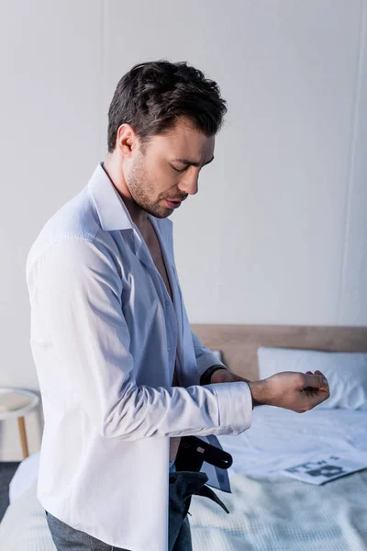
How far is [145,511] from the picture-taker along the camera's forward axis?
1071mm

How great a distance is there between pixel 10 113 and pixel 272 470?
213 centimetres

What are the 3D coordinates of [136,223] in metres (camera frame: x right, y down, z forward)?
(-0.10, -0.11, 1.28)

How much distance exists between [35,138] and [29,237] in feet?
1.68

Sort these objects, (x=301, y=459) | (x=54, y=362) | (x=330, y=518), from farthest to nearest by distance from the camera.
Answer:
(x=301, y=459) > (x=330, y=518) > (x=54, y=362)

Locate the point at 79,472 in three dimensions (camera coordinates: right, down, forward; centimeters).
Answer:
(-19, 35, 106)

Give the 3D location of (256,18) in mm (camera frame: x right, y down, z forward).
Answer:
(374, -1316, 3025)

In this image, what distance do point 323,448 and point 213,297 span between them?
103cm

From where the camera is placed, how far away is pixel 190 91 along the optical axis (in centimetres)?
109

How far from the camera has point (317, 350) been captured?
130 inches

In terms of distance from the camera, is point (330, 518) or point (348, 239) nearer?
point (330, 518)

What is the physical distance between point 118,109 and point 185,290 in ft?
6.93

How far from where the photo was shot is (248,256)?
3.23 m

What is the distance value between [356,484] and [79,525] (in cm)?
147

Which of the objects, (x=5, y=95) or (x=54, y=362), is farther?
(x=5, y=95)

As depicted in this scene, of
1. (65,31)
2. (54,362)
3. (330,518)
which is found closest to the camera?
(54,362)

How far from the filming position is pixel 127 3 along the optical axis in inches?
115

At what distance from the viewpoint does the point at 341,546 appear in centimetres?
182

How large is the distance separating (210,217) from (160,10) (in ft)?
3.51

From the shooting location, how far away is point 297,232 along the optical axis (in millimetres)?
3229

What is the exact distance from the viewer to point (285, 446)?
8.54 ft

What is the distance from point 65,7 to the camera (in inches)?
115

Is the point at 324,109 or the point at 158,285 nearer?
the point at 158,285
